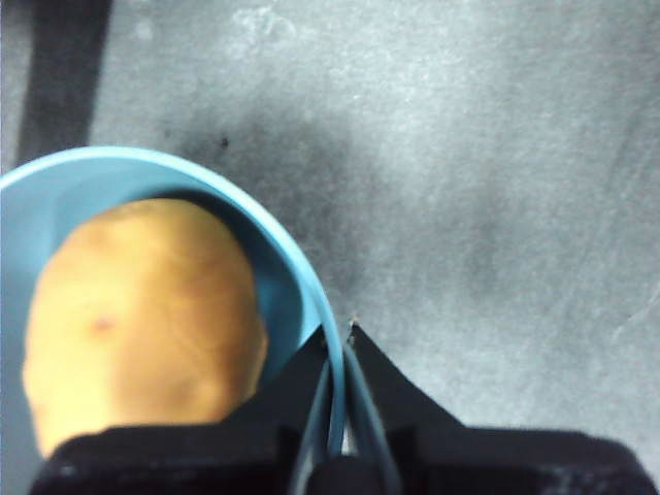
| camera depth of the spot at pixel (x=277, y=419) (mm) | 81 |
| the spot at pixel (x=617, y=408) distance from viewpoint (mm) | 146 |
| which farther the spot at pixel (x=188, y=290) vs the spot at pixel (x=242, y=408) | spot at pixel (x=188, y=290) |
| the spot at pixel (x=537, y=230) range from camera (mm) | 151 |
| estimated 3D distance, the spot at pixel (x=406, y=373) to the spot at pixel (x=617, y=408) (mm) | 66 |
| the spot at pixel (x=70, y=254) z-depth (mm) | 117 |
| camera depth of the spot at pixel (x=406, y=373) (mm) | 160 |
